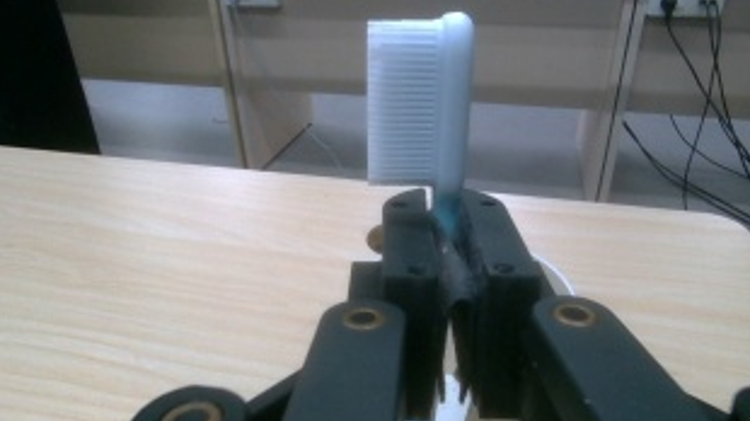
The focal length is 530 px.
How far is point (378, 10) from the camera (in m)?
1.491
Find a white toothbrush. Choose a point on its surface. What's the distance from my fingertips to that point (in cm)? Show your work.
Where the fingertips would meet: at (432, 228), depth ≈ 11.2 cm
White toothbrush: at (419, 105), depth ≈ 9.3 cm
Forward = object depth − fingertip depth = 9.3 − 11.2 = -1.9 cm
Right of the fingertips ≈ -0.4 cm
Down from the fingertips ≈ -2.3 cm
Distance = √(forward² + right² + down²) = √((-1.9)² + (-0.4)² + (-2.3)²) = 3.0 cm
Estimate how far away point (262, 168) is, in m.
1.899
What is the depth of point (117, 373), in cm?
27.6
